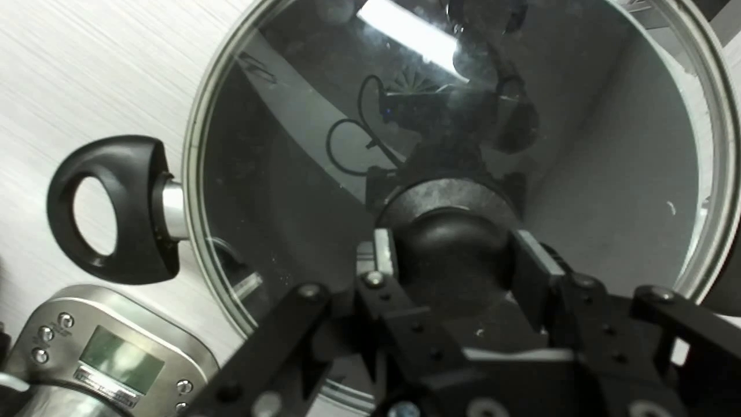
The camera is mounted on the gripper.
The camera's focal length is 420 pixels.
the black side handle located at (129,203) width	0.070m
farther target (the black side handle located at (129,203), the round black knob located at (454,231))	the black side handle
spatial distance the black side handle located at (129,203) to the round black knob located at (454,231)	0.164m
